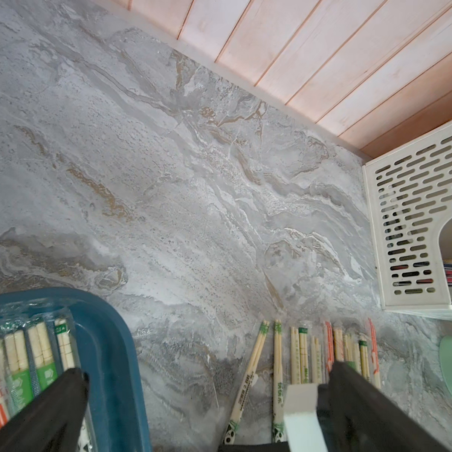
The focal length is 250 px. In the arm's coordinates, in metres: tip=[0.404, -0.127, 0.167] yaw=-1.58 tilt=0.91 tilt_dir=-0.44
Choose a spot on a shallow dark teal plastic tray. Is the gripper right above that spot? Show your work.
Shallow dark teal plastic tray: pixel (106, 347)
Spot straight below the gripper: (132, 349)
Gap right in the image ~ -0.017 m
Gap up in the image ~ 0.001 m
Image right, in the arm's axes = (cos(yaw), sin(yaw)) = (cos(-1.58), sin(-1.58)) = (-0.009, -1.000)
Image up, in the arm's axes = (-sin(yaw), cos(yaw)) = (1.000, -0.009)
Move = gap right * image right + gap up * image up = -0.017 * (-0.009, -1.000) + 0.001 * (1.000, -0.009) = (0.001, 0.017) m
New position = tip + move = (0.404, -0.127) + (0.001, 0.017) = (0.405, -0.110) m
Distance to move = sqrt(0.001**2 + 0.017**2) = 0.017 m
Lined up (within 0.02 m)? 0.017 < 0.02, so yes
